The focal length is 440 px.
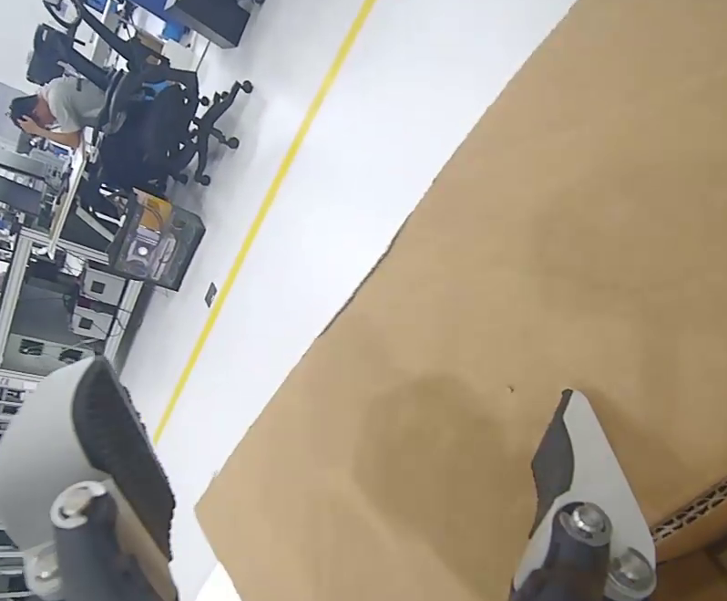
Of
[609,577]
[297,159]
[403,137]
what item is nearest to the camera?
[609,577]

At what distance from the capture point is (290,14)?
2.554 meters

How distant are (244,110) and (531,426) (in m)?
2.874

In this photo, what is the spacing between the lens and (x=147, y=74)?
2.413 meters

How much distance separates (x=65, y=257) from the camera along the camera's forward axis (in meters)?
3.163

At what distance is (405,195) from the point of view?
1425 millimetres

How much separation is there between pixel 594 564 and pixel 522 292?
80 millimetres

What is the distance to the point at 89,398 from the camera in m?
0.091

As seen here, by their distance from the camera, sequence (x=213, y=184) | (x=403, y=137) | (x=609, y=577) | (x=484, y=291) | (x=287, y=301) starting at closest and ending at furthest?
1. (x=609, y=577)
2. (x=484, y=291)
3. (x=403, y=137)
4. (x=287, y=301)
5. (x=213, y=184)

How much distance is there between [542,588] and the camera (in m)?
0.069

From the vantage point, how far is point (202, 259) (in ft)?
8.305

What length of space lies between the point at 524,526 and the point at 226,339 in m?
2.060

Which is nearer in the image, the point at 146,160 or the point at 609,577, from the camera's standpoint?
the point at 609,577

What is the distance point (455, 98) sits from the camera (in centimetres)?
139.2

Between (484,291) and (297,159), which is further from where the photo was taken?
(297,159)

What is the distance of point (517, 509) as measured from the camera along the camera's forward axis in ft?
0.393

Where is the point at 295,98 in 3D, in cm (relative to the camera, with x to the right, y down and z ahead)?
(-32.4, -94.8, 219.5)

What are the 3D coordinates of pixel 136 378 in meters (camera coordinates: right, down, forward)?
(-1.575, 0.523, 2.881)

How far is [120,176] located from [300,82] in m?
1.507

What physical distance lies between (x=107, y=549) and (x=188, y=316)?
2.597 m

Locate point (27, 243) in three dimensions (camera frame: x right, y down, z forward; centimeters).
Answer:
(-205.7, -36.7, 258.4)

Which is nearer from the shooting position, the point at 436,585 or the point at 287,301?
the point at 436,585

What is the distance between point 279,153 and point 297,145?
15.4 cm
